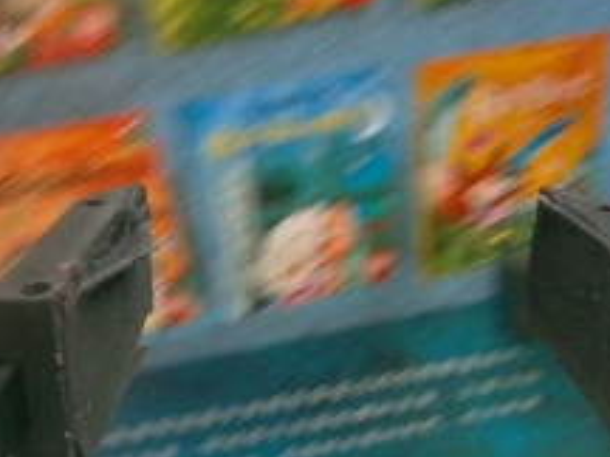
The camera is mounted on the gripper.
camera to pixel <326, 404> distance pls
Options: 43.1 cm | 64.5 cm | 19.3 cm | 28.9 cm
19.3 cm
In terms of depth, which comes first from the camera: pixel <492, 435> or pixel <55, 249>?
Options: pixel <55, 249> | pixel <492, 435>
pixel <55, 249>
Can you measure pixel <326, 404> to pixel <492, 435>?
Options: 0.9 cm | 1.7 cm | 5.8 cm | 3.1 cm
5.8 cm
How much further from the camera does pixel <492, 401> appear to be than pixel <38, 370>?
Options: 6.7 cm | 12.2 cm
12.2 cm
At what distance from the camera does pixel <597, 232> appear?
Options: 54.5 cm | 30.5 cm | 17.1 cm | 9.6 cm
9.6 cm
